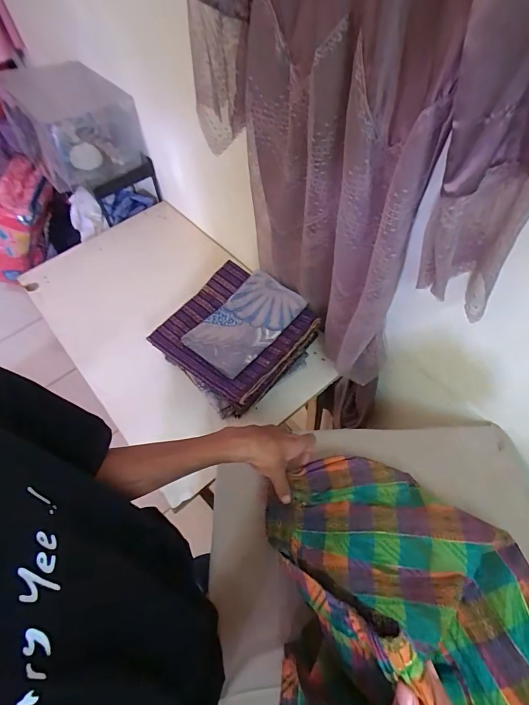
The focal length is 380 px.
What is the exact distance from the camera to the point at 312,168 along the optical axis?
54.3cm

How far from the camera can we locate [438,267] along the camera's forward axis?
17.82 inches

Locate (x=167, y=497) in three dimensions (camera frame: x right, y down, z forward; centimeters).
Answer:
(-18.3, 27.2, 71.2)

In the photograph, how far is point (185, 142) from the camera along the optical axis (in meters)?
1.100

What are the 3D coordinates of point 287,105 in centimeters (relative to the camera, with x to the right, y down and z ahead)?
(3.3, -34.8, 53.3)

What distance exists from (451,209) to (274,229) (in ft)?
1.181

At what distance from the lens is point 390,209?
452 mm

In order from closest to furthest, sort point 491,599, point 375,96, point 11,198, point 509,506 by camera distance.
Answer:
1. point 375,96
2. point 491,599
3. point 509,506
4. point 11,198

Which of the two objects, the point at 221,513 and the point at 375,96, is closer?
the point at 375,96

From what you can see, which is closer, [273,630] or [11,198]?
[273,630]

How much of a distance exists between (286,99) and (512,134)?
0.982 ft

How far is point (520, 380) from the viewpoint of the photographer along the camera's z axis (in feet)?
1.865

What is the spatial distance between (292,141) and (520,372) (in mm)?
492

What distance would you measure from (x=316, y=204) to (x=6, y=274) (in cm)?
175.9

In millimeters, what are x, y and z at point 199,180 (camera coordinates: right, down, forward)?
(-213, -562, 1237)

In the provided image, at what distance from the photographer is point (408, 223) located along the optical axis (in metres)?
0.454

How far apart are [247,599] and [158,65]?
3.486 ft

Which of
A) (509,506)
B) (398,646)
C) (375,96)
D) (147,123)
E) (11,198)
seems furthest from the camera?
(11,198)

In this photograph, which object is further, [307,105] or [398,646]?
[307,105]

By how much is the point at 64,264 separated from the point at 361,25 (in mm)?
904

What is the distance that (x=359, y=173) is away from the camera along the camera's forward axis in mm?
473

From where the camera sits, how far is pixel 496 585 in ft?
1.568

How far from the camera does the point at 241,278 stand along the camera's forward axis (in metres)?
0.819
